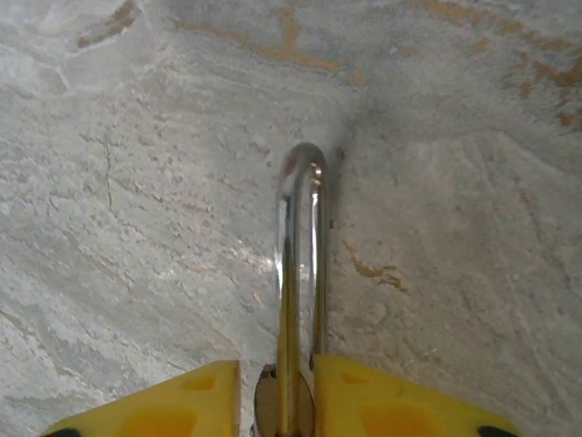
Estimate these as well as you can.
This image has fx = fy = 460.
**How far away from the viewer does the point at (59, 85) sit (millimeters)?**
126mm

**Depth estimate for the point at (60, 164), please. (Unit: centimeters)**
13.3cm

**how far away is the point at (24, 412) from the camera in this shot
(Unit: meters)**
0.176m

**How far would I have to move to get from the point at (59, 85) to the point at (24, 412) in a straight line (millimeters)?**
131mm

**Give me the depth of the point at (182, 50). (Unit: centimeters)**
10.5cm

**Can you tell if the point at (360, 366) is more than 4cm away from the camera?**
yes

